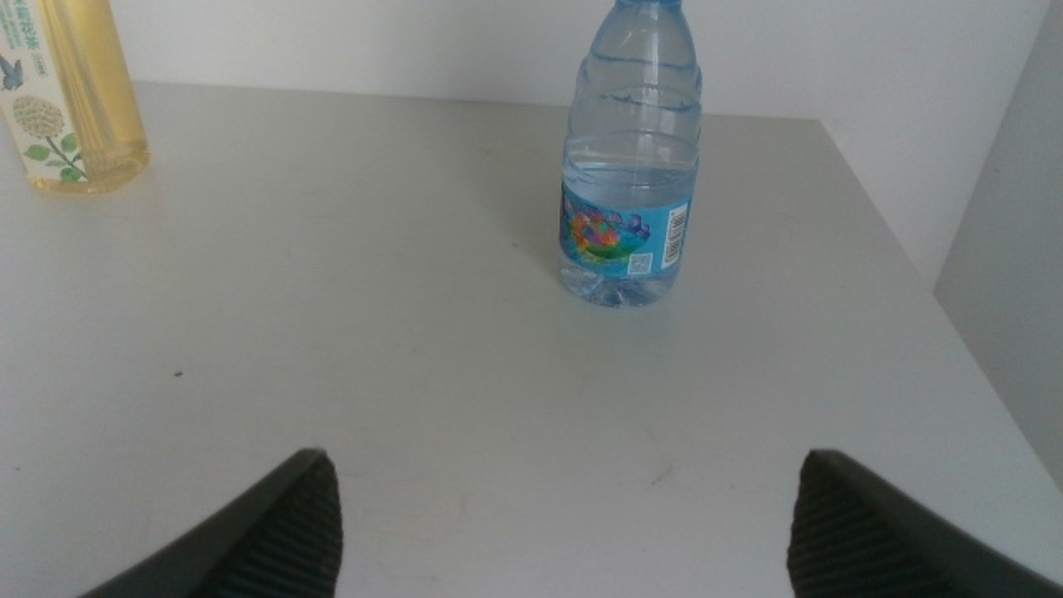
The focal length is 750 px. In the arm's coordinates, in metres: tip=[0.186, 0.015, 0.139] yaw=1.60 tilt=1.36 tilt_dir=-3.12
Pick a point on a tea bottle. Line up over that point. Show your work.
Tea bottle: pixel (67, 100)
Spot straight below the gripper: below the image
Gap right in the image ~ -0.269 m
Gap up in the image ~ 0.335 m
Image right, in the arm's axes = (cos(yaw), sin(yaw)) = (cos(1.60), sin(1.60)) = (-0.029, 1.000)
Image up, in the arm's axes = (-sin(yaw), cos(yaw)) = (-1.000, -0.029)
Move = gap right * image right + gap up * image up = -0.269 * (-0.029, 1.000) + 0.335 * (-1.000, -0.029) = (-0.327, -0.279) m
Target = tip + move = (0.186, 0.015) + (-0.327, -0.279) = (-0.141, -0.264) m
Length of the move = sqrt((-0.327)**2 + (-0.279)**2) = 0.430 m
Lined up before the move (within 0.02 m)? 0.430 >= 0.02, so no
